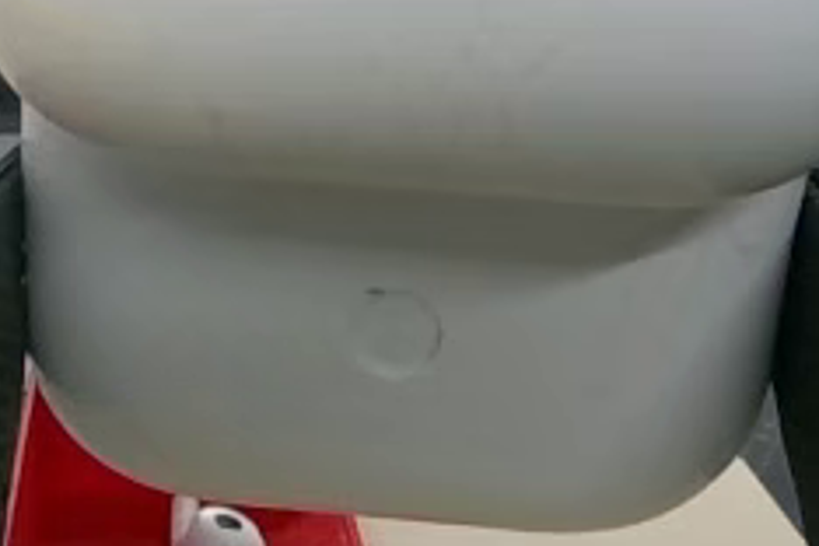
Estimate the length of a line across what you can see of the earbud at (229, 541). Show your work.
Actual size ≈ 2.3 cm
Edges: (169, 535), (263, 545)
Apparent size = √((263 - 169)² + (545 - 535)²) = 95 px
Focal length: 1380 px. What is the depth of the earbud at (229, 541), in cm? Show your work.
Depth = focal length · actual size / apparent size = 1380 · 2.3 / 95 = 33.4 cm
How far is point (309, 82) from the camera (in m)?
0.08
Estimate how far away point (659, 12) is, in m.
0.07
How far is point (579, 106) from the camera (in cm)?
7.6
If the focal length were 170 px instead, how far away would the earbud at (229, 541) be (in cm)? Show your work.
Depth = focal length · actual size / apparent size = 170 · 2.3 / 95 = 4.1 cm
